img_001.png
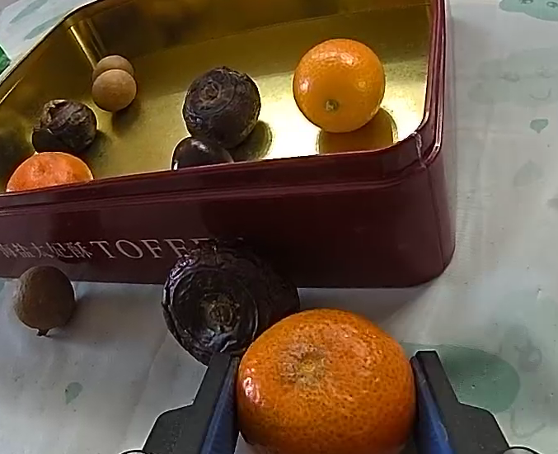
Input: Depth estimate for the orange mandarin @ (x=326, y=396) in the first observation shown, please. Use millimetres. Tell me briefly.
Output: It's roughly 95mm from the lens.
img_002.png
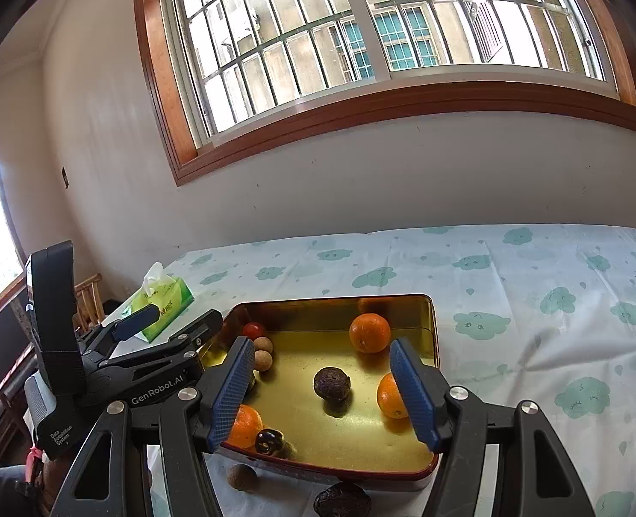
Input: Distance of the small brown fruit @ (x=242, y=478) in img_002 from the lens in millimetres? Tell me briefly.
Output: 146mm.
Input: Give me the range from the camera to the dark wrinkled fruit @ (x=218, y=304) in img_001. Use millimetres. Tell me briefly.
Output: It's roughly 132mm from the lens.
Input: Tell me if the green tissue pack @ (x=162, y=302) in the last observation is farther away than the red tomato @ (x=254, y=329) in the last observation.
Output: yep
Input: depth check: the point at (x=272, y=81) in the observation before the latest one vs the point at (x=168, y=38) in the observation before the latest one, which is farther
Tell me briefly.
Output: Probably the point at (x=168, y=38) in the observation before the latest one.
